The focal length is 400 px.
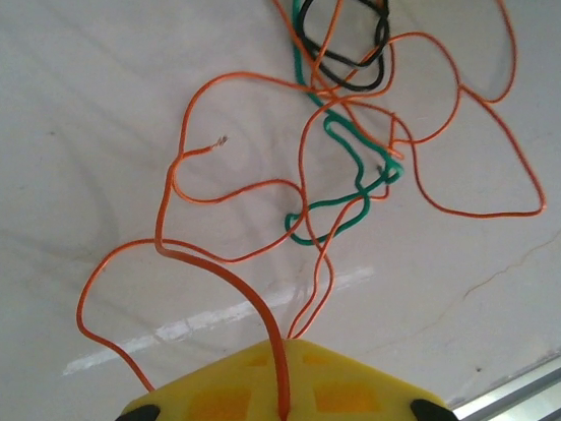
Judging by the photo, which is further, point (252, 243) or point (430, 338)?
point (430, 338)

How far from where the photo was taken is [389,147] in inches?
7.77

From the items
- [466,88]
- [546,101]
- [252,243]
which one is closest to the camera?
[252,243]

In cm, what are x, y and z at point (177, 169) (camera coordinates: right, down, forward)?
(-4.1, -1.6, 16.0)

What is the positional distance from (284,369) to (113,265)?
0.104m

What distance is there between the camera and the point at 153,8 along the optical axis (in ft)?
0.496

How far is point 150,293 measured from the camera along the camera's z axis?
16.0cm

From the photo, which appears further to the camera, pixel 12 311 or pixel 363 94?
pixel 363 94

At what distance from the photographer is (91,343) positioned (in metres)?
0.153

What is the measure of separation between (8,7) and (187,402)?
0.144 meters

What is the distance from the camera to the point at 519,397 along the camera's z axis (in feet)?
0.838

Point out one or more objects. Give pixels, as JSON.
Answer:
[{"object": "orange cable", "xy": [248, 293]}, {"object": "green cable", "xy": [367, 206]}, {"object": "black cable", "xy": [359, 64]}]

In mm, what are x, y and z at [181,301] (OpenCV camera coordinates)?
(-41, 38, 165)

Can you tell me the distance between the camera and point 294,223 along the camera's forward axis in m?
0.181

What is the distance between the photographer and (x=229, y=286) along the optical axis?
17.3 centimetres

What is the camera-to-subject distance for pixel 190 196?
163 millimetres

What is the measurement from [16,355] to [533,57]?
29.5 centimetres

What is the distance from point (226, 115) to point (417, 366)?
167 millimetres
